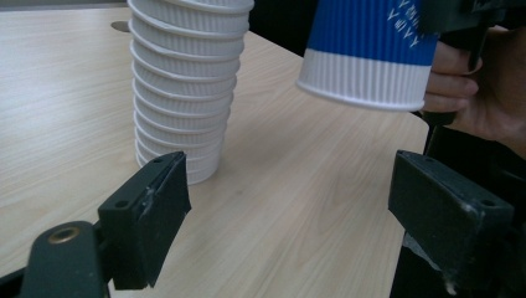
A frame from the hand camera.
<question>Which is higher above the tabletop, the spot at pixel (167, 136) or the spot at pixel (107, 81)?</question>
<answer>the spot at pixel (167, 136)</answer>
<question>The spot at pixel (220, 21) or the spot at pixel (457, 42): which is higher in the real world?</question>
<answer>the spot at pixel (457, 42)</answer>
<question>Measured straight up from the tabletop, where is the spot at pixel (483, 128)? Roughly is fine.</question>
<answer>11 cm</answer>
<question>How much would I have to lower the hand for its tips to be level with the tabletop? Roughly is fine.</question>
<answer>12 cm</answer>
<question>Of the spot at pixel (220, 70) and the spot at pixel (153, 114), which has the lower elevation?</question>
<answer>the spot at pixel (153, 114)</answer>
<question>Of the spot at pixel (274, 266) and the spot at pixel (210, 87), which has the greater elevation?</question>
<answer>the spot at pixel (210, 87)</answer>
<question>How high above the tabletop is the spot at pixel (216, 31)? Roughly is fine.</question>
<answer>14 cm</answer>
